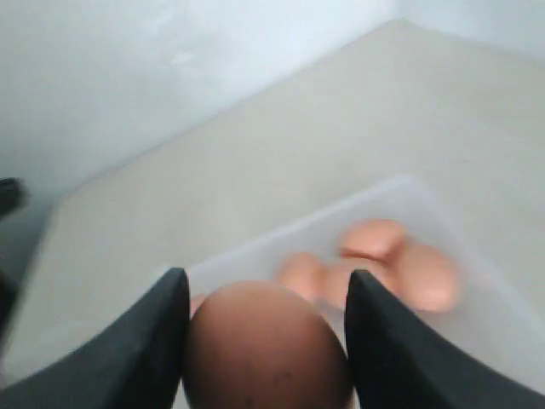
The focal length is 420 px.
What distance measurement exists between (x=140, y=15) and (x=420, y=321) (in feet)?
2.24

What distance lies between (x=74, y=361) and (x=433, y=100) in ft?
1.81

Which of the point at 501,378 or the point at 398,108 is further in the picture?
the point at 398,108

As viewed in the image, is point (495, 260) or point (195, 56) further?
point (195, 56)

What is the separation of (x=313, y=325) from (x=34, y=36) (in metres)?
0.69

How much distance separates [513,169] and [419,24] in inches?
16.70

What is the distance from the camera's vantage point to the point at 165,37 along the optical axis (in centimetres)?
68.8

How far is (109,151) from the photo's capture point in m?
0.77

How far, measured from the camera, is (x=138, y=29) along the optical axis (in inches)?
26.31

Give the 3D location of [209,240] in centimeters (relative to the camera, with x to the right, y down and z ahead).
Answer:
(-7.8, 6.8, 52.3)

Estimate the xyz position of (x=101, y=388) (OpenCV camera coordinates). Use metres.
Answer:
(-0.025, 0.030, 0.064)

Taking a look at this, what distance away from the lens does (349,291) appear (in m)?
0.11

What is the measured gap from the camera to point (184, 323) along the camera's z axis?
0.11 meters

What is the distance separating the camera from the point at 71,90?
691 millimetres

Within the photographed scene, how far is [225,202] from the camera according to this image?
22.59 inches

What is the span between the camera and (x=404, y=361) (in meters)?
0.08

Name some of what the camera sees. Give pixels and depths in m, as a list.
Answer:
- held egg (266, 345): 0.093 m

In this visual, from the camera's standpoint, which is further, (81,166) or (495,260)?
(81,166)
